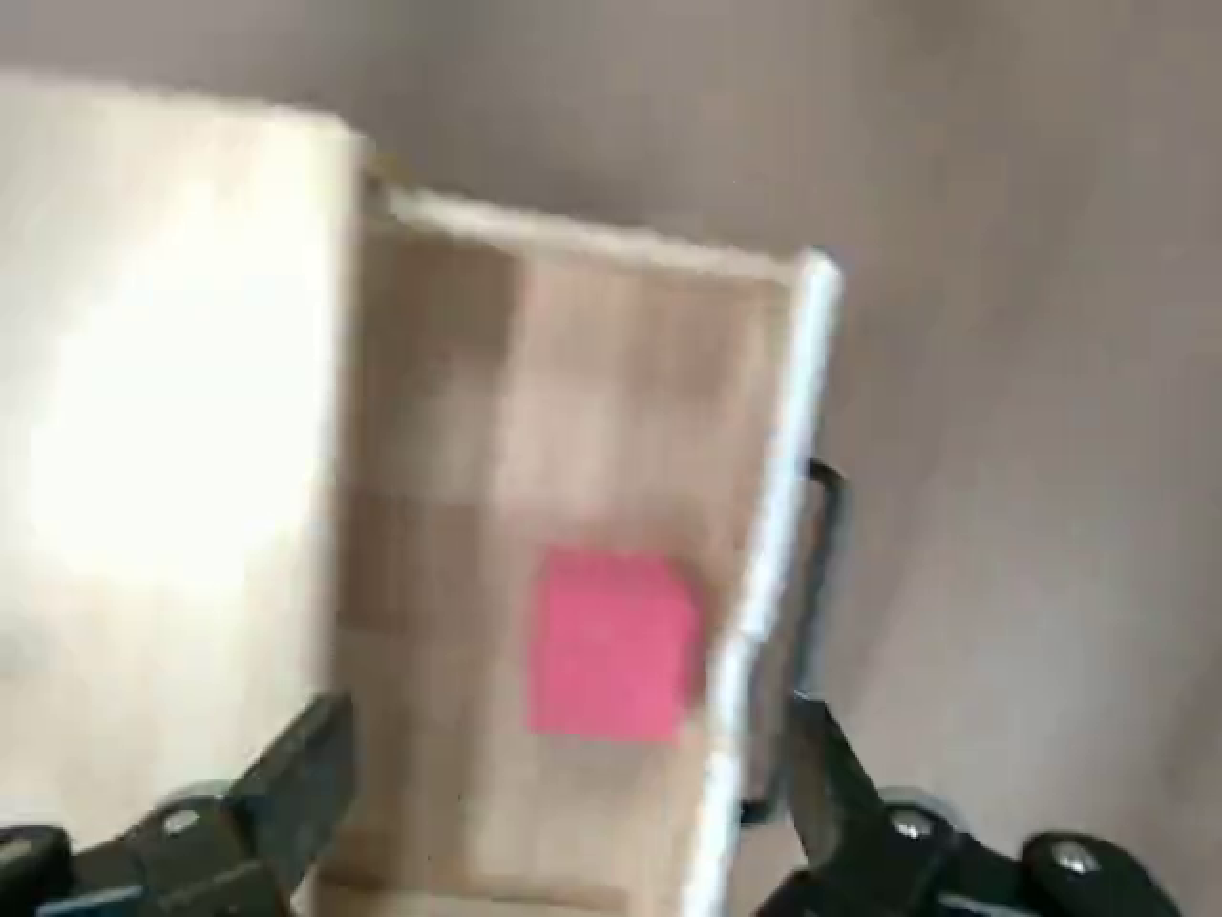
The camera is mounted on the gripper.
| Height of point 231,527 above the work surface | 21.9 cm |
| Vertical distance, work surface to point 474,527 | 11.5 cm |
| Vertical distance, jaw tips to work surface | 30.0 cm |
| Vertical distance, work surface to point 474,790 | 11.4 cm |
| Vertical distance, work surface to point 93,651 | 21.7 cm |
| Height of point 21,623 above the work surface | 21.6 cm |
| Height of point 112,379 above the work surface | 21.9 cm |
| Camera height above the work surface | 44.7 cm |
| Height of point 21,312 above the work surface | 21.6 cm |
